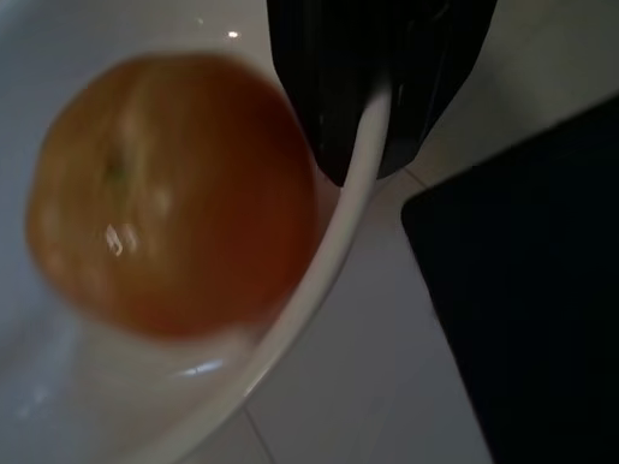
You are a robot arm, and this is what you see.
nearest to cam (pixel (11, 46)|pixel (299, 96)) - pixel (299, 96)
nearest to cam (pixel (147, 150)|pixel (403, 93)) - pixel (403, 93)
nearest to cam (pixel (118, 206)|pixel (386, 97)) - pixel (386, 97)
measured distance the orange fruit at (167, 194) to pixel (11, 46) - 10.5 centimeters
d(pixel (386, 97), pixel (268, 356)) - 4.4 centimeters
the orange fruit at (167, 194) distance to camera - 9.2 centimeters
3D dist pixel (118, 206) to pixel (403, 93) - 5.8 centimeters
